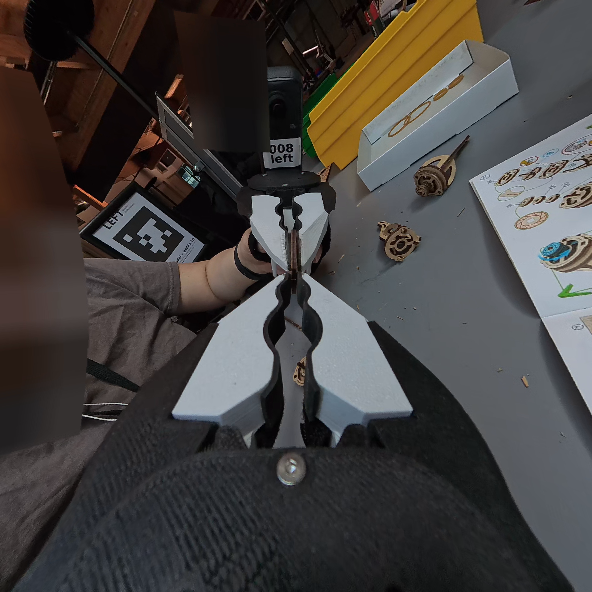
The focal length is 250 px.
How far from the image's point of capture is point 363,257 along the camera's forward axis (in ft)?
0.895

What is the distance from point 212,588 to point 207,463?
0.018 m

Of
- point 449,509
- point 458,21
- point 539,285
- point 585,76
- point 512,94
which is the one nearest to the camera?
point 449,509

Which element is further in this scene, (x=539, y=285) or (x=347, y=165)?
(x=347, y=165)

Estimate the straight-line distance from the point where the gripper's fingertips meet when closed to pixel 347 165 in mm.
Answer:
440

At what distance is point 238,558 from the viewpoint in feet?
0.130

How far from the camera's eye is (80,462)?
273 mm

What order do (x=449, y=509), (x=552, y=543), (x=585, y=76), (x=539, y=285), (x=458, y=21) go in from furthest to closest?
1. (x=458, y=21)
2. (x=585, y=76)
3. (x=539, y=285)
4. (x=552, y=543)
5. (x=449, y=509)

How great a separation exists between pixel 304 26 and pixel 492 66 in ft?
20.575

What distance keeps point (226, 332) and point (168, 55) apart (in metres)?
5.844

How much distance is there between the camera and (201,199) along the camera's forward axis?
1.406m

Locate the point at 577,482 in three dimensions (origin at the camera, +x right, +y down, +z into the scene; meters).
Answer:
(0.103, 0.068, 0.091)

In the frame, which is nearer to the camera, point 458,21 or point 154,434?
point 154,434

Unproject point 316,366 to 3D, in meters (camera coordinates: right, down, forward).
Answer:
(0.006, 0.022, 0.077)

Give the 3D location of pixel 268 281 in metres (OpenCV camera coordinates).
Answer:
(-0.045, -0.024, 0.402)

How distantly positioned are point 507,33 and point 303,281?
1.668 ft

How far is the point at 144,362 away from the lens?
37.2 centimetres

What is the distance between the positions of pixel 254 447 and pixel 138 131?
19.561ft

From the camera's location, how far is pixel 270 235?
176mm

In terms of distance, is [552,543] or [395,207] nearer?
[552,543]

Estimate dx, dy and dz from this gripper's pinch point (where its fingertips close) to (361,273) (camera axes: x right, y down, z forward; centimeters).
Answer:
(7.0, -1.0, 10.4)

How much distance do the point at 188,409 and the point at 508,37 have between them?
0.560 metres

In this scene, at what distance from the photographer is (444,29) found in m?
0.363

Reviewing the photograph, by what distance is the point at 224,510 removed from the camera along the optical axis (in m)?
0.045

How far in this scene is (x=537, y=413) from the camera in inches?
4.28

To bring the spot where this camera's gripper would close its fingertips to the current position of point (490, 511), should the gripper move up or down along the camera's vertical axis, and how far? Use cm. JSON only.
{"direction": "down", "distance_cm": 5.4}

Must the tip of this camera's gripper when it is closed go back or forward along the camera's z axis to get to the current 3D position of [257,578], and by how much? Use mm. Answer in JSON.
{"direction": "back", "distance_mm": 115}
